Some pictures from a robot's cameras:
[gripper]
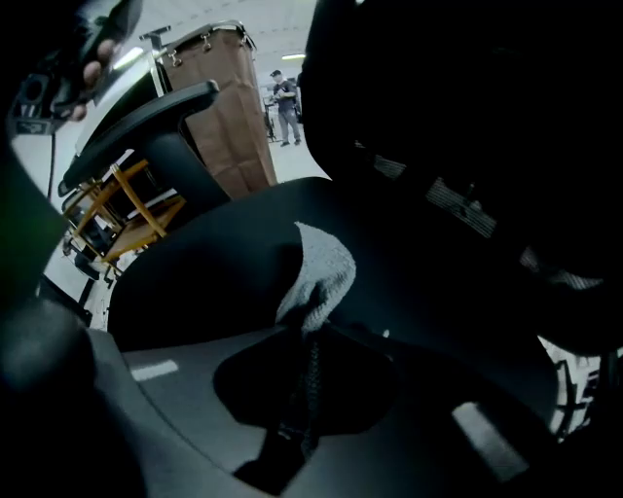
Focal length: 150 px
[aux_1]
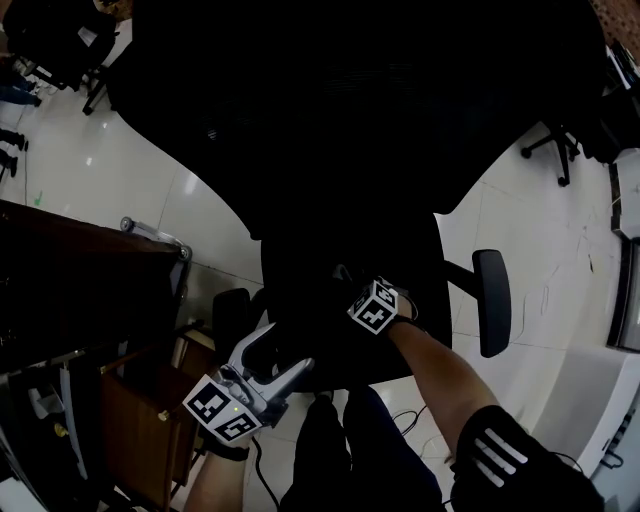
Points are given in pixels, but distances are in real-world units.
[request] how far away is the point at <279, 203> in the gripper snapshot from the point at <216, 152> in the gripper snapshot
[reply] 22 in
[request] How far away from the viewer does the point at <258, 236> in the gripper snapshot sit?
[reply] 7 in
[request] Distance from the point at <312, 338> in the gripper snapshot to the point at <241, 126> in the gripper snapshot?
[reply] 27 in
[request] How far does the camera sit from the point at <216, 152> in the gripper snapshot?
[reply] 19 in
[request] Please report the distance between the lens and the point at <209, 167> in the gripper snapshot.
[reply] 20 in
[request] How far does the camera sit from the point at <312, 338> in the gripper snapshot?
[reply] 4 in
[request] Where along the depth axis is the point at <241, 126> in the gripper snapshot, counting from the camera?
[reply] 17 in
